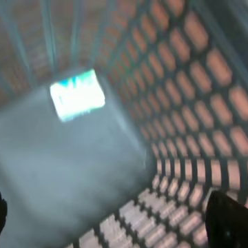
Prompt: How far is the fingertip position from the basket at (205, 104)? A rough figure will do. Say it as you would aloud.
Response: Seventeen centimetres

